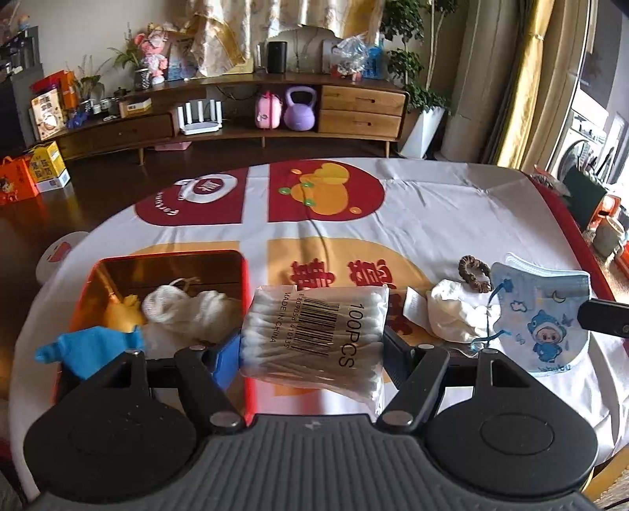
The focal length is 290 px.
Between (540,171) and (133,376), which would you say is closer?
(133,376)

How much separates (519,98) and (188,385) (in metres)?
1.961

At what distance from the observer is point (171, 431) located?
0.051 m

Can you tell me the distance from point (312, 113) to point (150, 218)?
4.515 feet

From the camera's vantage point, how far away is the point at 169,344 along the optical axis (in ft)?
0.805

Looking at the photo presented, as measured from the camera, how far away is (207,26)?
3.838 ft

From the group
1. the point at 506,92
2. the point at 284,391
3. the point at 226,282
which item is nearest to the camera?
the point at 284,391

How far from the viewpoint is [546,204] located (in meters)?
0.504

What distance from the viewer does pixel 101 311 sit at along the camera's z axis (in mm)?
274

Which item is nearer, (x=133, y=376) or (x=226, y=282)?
(x=133, y=376)

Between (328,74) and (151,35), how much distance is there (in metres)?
1.153

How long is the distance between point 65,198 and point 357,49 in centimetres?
198.6

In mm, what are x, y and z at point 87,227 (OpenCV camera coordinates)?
(-1138, -180, 1169)

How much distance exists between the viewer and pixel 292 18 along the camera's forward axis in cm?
125.6

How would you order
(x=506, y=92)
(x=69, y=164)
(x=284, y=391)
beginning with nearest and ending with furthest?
1. (x=284, y=391)
2. (x=506, y=92)
3. (x=69, y=164)

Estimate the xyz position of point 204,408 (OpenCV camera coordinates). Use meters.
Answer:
(-0.026, 0.035, 0.061)

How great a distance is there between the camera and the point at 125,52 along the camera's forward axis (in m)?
1.218

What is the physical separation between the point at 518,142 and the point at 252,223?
5.914 ft

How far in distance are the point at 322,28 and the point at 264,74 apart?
0.480 m

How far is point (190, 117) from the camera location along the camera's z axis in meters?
1.543

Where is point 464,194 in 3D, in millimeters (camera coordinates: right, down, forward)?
(328, -146, 563)

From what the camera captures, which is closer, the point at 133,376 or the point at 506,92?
the point at 133,376

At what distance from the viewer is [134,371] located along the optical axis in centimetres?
7.4
